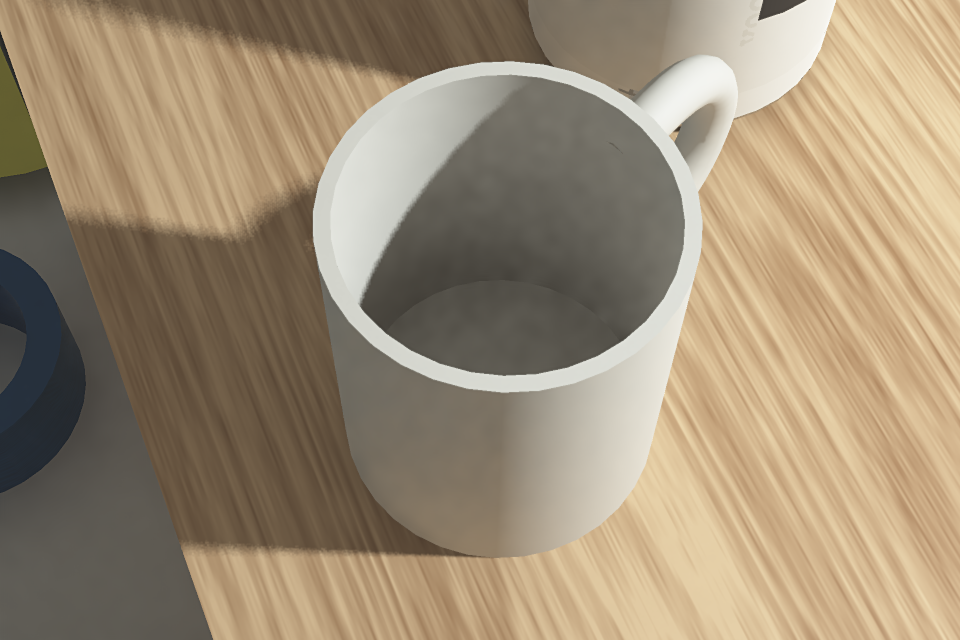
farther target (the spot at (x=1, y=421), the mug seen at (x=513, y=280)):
the spot at (x=1, y=421)
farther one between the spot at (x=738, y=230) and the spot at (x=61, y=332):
the spot at (x=61, y=332)
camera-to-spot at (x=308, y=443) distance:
32.7 centimetres
